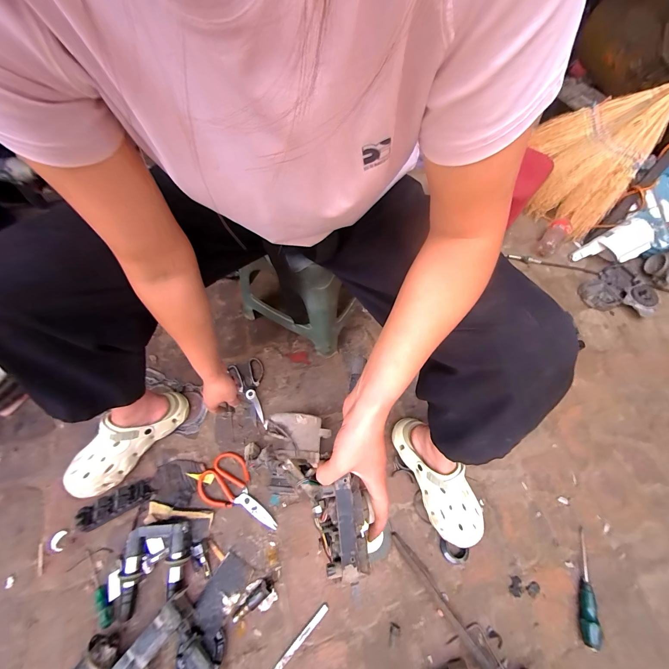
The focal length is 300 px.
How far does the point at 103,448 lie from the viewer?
0.620 metres

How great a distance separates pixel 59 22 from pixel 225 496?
28.69 inches

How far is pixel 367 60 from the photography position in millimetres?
166

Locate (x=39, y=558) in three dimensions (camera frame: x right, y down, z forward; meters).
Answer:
(-0.593, 0.451, 0.595)

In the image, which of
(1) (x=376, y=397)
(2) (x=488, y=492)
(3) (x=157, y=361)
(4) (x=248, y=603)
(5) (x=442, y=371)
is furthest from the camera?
(3) (x=157, y=361)

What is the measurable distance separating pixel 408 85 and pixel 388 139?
0.140 feet

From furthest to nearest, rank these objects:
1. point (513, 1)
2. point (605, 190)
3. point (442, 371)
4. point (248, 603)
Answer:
point (605, 190) → point (248, 603) → point (442, 371) → point (513, 1)

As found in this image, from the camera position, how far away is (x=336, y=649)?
1.792 feet

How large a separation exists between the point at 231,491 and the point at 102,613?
282 millimetres

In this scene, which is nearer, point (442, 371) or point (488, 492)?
point (442, 371)

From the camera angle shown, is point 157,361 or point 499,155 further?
point 157,361

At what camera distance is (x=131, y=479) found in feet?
2.132

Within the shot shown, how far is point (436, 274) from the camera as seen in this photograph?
303mm

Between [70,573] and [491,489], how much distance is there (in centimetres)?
90.1

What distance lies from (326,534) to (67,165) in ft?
1.419

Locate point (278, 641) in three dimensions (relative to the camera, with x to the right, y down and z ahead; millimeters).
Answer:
(-104, 575, 554)

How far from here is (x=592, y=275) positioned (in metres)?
0.999

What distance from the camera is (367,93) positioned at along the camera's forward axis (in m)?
0.183

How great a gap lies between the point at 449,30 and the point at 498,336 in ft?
0.792

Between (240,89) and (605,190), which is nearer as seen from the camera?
(240,89)

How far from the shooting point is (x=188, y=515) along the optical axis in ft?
2.070

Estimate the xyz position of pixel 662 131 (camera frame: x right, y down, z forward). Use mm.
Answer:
(1017, -629, 916)

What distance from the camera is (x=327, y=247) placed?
454mm
